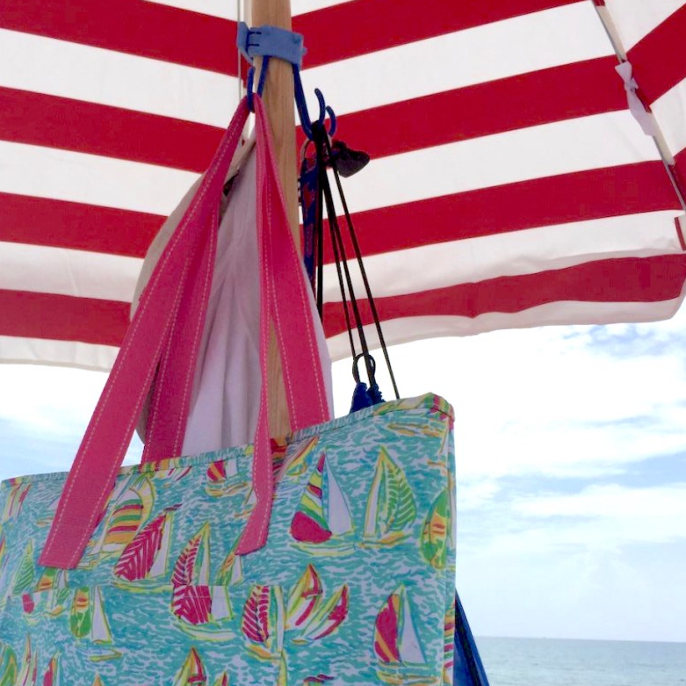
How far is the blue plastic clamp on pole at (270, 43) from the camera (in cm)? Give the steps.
Edge pixels: (236, 41), (305, 51)
True size ≈ 9.6 cm
Size in the image = √((305 − 236)² + (51 − 41)²) = 70 px
Focal length ≈ 900 px
Depth = focal length × true size ÷ size in the image = 900 × 9.6 ÷ 70 = 123.4 cm
